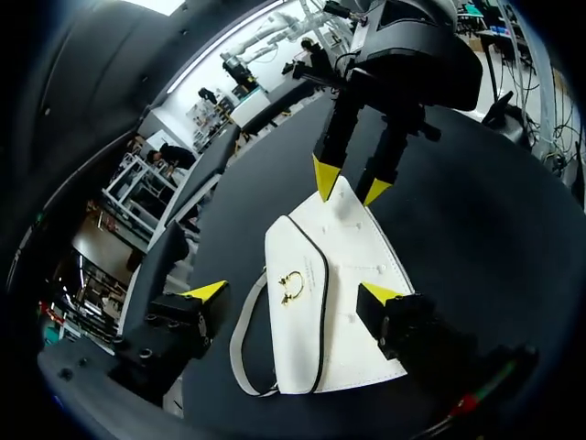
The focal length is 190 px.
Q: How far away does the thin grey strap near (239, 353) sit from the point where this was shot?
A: Roughly 21.9cm
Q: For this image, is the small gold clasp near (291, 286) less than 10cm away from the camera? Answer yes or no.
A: No
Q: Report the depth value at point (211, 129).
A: Roughly 487.9cm
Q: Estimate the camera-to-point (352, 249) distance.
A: Roughly 15.7cm
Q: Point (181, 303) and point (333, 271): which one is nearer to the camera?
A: Point (181, 303)
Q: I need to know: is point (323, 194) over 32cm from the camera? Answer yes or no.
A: No
